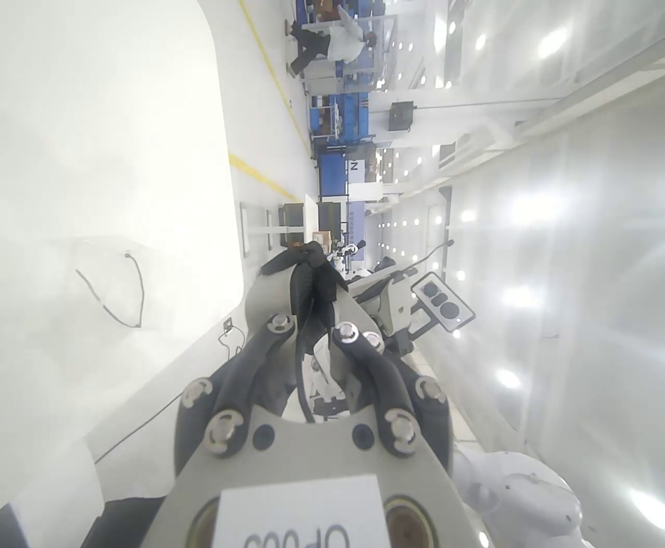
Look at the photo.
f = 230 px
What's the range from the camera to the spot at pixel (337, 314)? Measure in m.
Around 0.104 metres.
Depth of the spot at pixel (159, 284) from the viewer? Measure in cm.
That's 33.3 centimetres.
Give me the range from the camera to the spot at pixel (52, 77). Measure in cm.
20.8 centimetres from the camera.
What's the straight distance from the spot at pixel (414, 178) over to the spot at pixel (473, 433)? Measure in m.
About 6.268 metres, straight-line.
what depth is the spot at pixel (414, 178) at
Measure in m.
It's roughly 6.646 metres from the lens.
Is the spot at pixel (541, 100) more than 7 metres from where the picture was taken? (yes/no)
no
